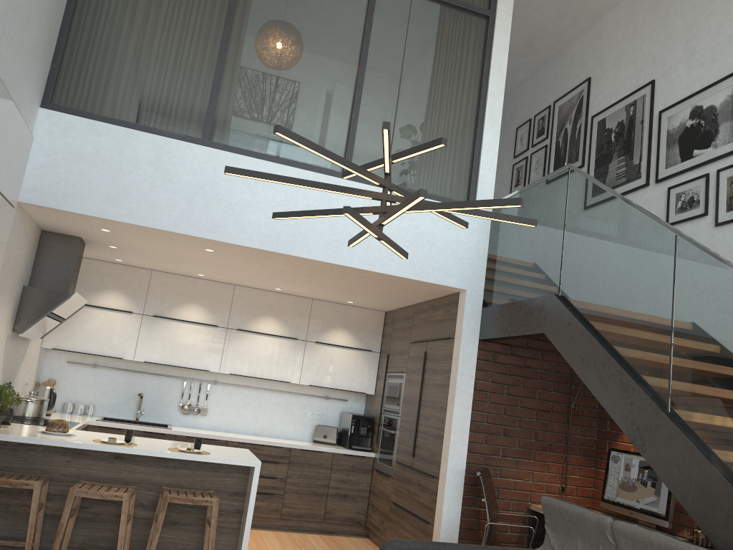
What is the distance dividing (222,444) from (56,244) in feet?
8.07

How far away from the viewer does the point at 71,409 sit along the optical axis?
20.8 ft

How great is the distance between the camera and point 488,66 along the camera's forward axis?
225 inches

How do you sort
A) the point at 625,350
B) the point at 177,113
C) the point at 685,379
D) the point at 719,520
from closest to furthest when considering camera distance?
the point at 719,520 < the point at 685,379 < the point at 625,350 < the point at 177,113

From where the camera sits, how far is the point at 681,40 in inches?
212

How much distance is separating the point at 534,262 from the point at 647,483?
5.86 ft

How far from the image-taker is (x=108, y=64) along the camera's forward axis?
4.75 metres

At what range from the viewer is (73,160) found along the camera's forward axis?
4535 millimetres

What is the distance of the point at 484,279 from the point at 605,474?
1.82m

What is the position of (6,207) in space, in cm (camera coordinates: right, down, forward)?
(-171, -32, 301)

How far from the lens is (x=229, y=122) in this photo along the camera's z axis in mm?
4958

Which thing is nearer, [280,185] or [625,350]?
[625,350]

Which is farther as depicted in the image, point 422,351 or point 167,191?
point 422,351

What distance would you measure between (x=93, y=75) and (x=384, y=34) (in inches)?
93.9

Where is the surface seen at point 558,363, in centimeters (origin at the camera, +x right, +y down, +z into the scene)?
(166, 76, 548)

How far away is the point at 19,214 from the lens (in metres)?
4.55

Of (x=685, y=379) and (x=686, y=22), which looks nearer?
(x=685, y=379)

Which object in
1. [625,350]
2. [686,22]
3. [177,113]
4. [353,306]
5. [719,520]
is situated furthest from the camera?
[353,306]

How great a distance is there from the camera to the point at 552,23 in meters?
6.84

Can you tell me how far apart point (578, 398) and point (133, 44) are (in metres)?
4.62

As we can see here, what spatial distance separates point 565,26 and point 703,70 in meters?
2.14

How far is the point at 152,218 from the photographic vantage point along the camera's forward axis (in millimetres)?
4639

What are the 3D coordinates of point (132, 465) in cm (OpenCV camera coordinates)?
(-169, 137, 457)
